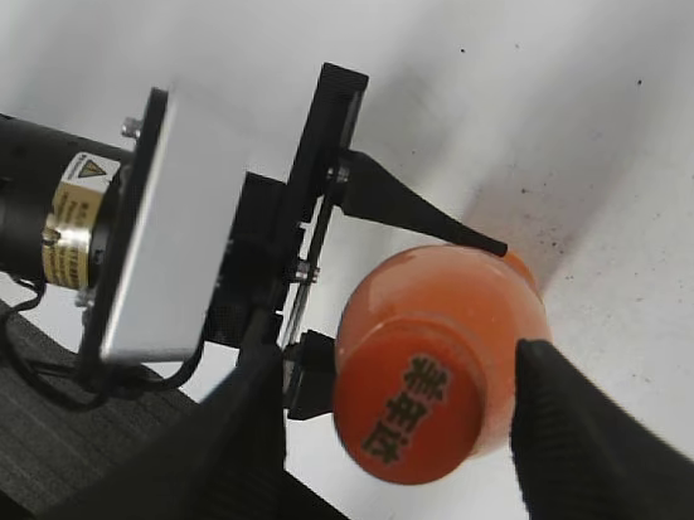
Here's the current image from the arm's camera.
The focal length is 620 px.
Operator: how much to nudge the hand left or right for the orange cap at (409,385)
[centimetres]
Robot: Right by 0.2cm.
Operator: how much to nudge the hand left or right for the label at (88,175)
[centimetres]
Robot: Left by 10.6cm.
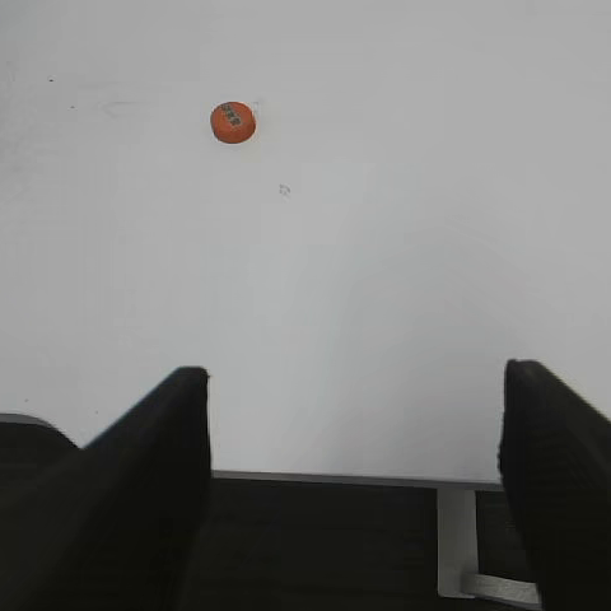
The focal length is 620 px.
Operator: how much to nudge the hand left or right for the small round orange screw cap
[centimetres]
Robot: Left by 8.1cm.
